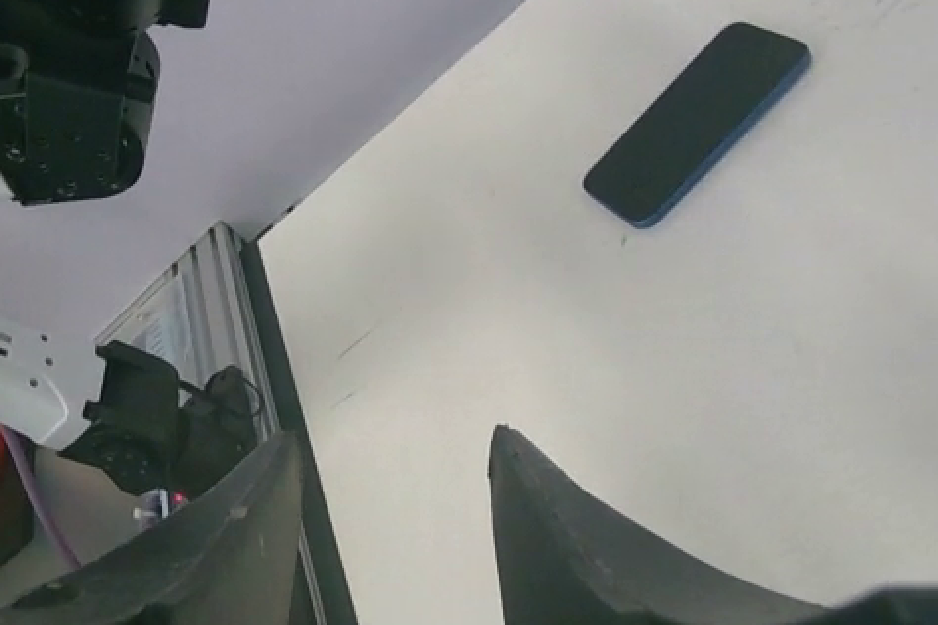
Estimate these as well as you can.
Input: Check the length of the phone.
Output: 14.5 centimeters
